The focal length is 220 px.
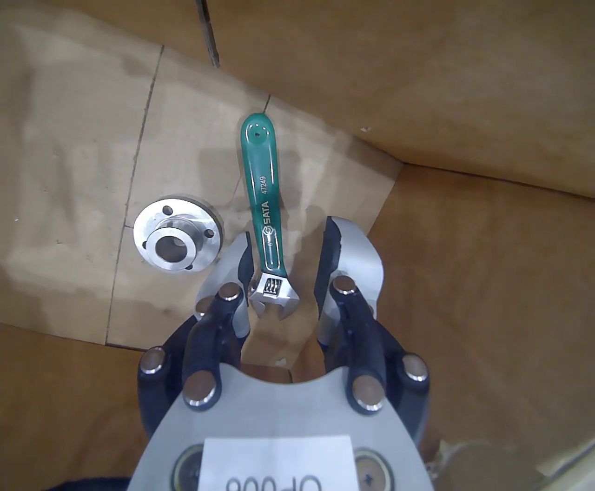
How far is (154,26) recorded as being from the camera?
0.296ft

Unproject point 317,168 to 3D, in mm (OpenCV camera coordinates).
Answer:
(19, -46, 157)

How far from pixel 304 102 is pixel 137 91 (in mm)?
93

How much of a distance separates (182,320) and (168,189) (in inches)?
4.31

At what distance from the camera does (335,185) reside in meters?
0.16

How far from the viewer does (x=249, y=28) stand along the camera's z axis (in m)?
0.06

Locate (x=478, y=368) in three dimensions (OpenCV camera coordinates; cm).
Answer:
(8.2, 5.8, 8.9)

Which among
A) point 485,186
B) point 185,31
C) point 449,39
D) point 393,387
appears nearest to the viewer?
point 449,39

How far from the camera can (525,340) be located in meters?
0.08

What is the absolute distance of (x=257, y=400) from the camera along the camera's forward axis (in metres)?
0.06

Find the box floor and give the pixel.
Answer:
(69, 139)

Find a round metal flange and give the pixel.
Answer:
(175,240)

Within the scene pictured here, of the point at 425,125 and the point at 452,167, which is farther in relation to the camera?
the point at 452,167

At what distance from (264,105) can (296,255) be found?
0.11 m

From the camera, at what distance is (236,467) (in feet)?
0.14

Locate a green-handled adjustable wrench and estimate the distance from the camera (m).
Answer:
(263, 204), 0.146 m

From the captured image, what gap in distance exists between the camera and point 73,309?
160 millimetres

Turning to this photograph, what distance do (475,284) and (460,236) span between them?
27 mm

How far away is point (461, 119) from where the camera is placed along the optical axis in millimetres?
64

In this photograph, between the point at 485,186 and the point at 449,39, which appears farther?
the point at 485,186
